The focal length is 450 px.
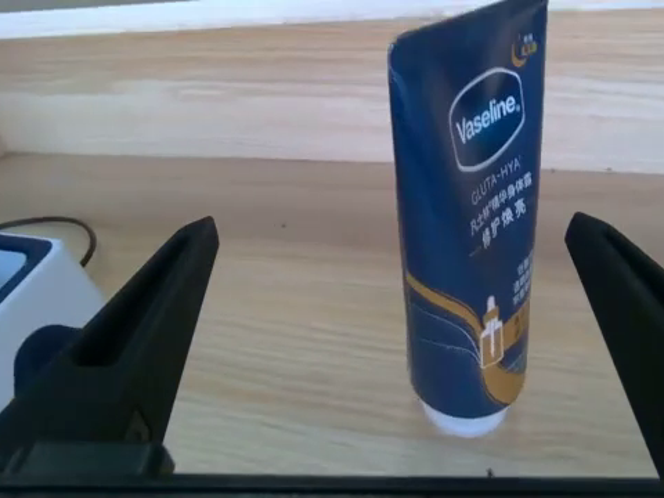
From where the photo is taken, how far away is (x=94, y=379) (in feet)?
0.249

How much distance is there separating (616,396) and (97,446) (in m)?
0.239

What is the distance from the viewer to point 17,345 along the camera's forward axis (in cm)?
26.3

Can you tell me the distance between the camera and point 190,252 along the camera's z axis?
107mm

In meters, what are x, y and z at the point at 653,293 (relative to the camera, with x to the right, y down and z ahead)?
(0.066, 0.009, 0.088)

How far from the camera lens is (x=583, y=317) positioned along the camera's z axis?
0.256m

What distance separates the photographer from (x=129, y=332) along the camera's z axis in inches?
3.54

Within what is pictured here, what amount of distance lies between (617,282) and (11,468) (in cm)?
11.1

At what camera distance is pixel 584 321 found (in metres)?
0.253

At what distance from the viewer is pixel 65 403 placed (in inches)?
2.83

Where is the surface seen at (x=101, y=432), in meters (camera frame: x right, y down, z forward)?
(-0.034, 0.027, 0.068)

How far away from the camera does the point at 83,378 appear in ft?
0.249

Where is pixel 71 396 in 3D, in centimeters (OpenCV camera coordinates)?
(-4.1, 2.3, 7.3)

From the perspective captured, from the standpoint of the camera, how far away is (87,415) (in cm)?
7.0
